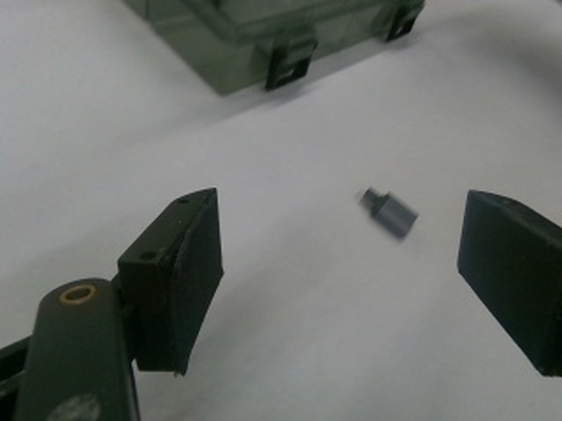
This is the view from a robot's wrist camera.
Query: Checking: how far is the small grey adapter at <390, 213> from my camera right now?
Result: 17.1 centimeters
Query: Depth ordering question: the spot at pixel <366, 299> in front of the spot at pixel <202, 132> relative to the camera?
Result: Yes
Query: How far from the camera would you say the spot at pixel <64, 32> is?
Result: 19.0 centimeters
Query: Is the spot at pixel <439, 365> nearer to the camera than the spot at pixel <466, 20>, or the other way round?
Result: The spot at pixel <439, 365>
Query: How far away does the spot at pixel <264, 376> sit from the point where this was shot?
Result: 12.8 centimeters
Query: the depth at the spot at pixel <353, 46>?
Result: 25.2 centimeters
